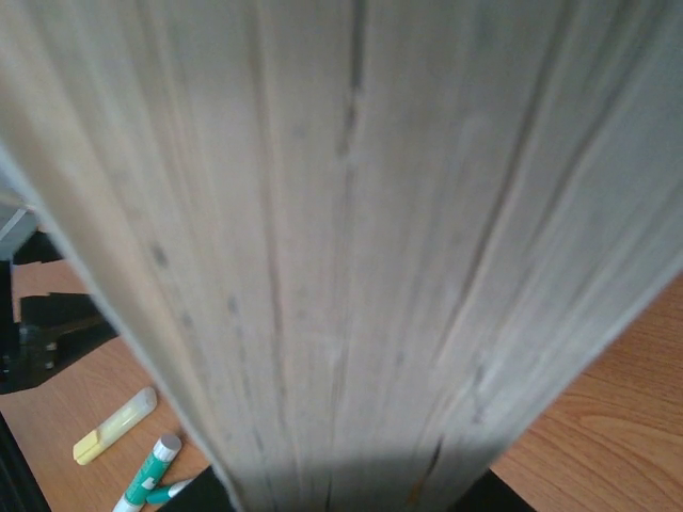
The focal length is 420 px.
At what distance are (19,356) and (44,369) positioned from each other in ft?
0.080

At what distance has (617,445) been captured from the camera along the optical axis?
0.195 metres

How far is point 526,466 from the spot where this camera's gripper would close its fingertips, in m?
0.168

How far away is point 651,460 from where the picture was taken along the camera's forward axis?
0.187 meters

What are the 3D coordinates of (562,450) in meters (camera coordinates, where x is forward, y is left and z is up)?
(0.206, -0.110, -0.097)

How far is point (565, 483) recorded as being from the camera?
0.662 feet

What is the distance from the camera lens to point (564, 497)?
20.1 cm

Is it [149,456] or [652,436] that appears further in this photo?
[149,456]

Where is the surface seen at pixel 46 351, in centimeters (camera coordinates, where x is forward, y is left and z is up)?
(21.6, 15.5, -5.0)

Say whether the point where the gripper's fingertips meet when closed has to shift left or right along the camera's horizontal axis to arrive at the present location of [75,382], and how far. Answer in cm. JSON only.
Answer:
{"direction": "left", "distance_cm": 31.4}

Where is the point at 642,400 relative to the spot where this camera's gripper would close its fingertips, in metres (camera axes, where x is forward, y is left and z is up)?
(0.099, -0.140, -0.034)

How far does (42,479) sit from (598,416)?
21.99 inches

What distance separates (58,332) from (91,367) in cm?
31.7

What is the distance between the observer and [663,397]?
0.624 ft

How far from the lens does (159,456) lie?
34.3 cm

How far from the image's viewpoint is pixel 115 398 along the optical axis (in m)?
0.430

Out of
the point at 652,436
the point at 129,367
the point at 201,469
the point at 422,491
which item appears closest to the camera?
the point at 422,491

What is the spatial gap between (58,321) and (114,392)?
273 mm

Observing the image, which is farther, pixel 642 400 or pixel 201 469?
pixel 201 469

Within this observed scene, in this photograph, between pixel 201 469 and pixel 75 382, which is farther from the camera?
pixel 75 382

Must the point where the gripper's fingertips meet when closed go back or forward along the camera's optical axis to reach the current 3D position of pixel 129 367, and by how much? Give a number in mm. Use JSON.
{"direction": "forward", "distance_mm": 337}

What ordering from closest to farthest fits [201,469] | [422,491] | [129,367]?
[422,491] → [201,469] → [129,367]

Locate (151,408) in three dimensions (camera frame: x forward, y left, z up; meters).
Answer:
(0.385, 0.178, -0.142)

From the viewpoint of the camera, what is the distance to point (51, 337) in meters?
0.208

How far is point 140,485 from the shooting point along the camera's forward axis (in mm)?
346

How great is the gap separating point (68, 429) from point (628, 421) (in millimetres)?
530

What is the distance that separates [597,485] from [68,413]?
1.707ft
